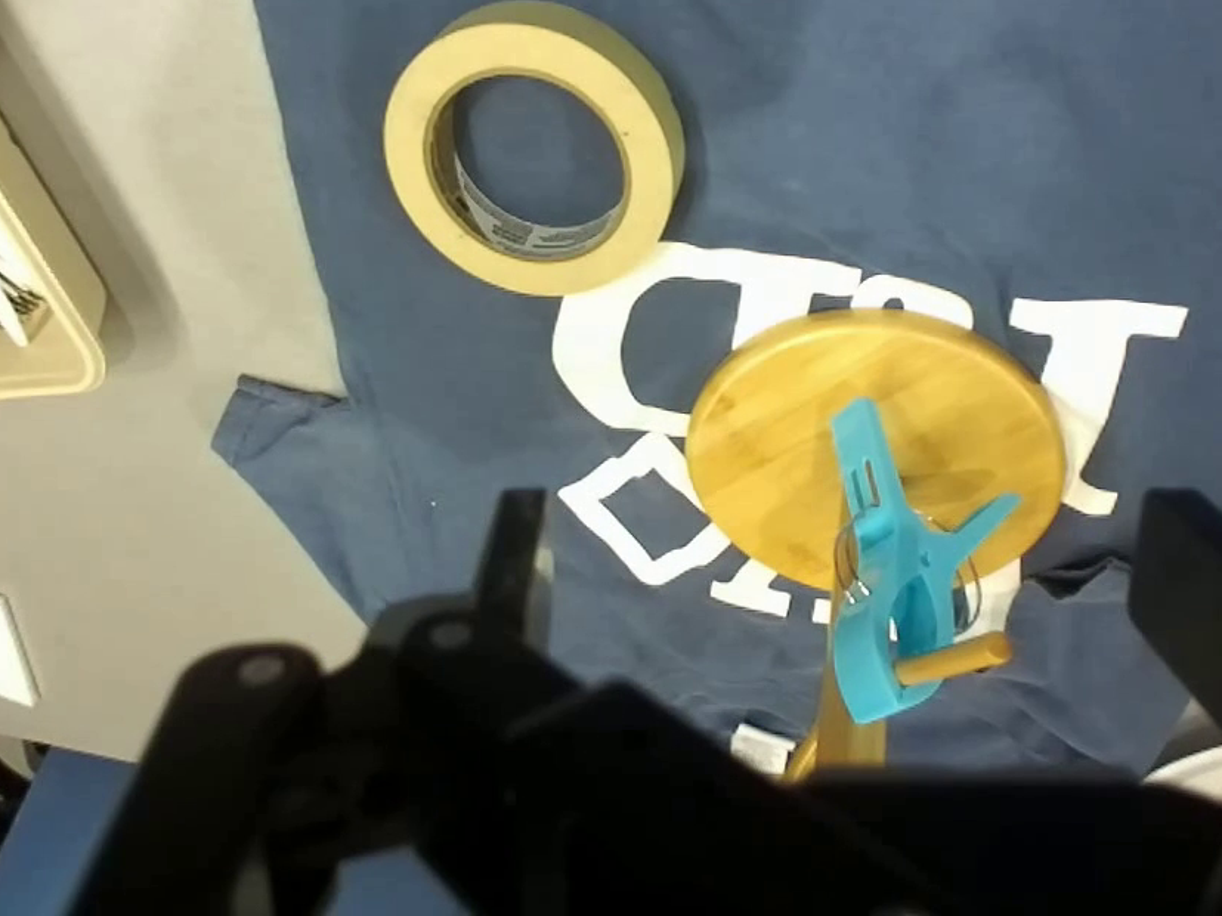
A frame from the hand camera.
Determine the physical width of the tape roll. Measure in centimetres.
roughly 11.1 centimeters
